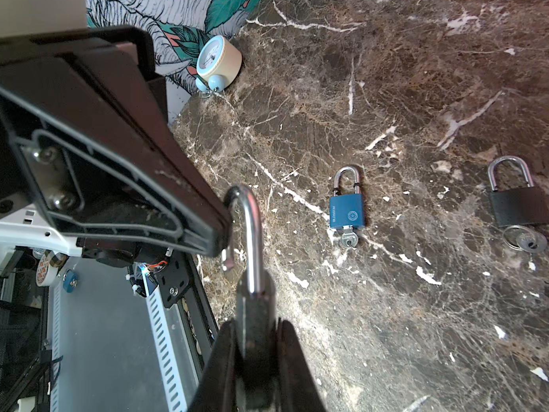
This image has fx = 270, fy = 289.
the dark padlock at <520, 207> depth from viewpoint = 0.213 metres
